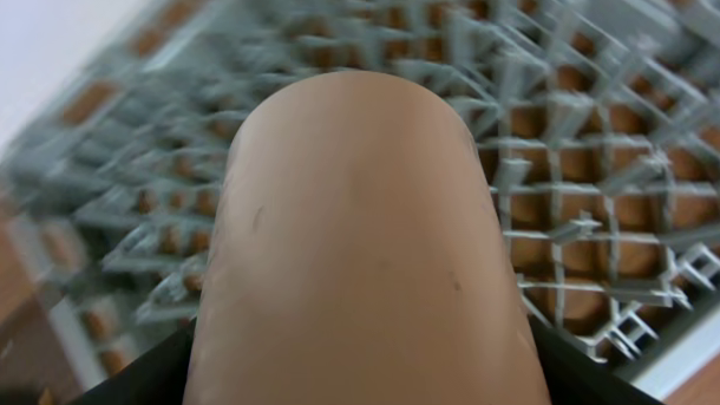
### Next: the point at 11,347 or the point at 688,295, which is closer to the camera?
The point at 688,295.

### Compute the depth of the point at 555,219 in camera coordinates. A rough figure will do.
29 centimetres.

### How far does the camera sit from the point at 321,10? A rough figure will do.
35 centimetres.

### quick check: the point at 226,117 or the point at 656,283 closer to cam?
The point at 656,283.

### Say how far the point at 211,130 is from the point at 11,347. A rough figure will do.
33 centimetres.

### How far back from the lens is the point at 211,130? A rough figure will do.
39 centimetres.

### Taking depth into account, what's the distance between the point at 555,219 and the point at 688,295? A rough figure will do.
10 centimetres.

